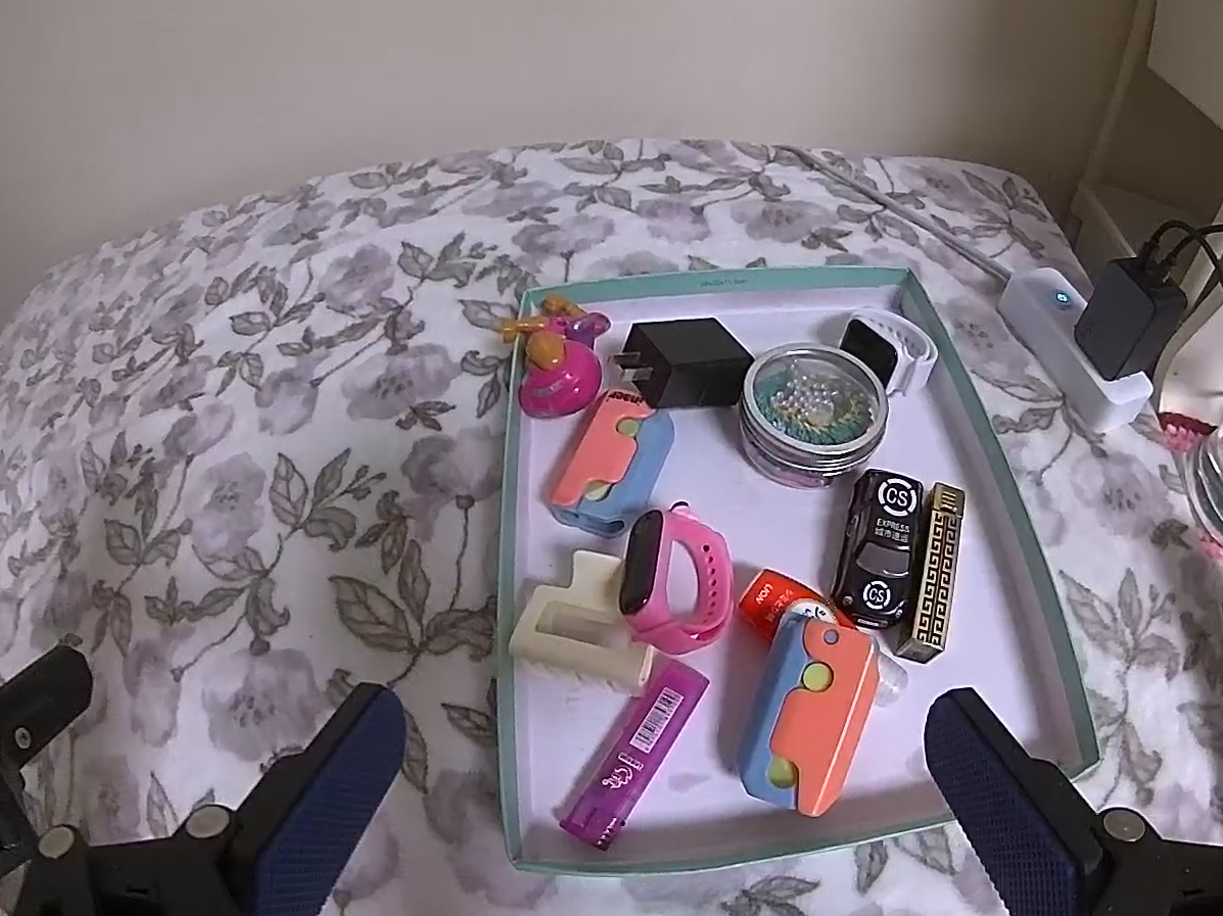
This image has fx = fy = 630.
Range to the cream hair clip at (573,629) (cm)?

The cream hair clip at (573,629) sits about 23 cm away.

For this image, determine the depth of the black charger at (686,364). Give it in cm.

Somewhere near 28 cm.

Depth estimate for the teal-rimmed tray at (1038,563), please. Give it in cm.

24 cm from the camera.

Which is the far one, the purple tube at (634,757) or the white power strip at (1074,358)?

The white power strip is more distant.

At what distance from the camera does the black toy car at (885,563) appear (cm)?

The camera is 25 cm from the black toy car at (885,563).

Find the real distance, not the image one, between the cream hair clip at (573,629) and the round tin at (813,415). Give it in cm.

It's about 14 cm.

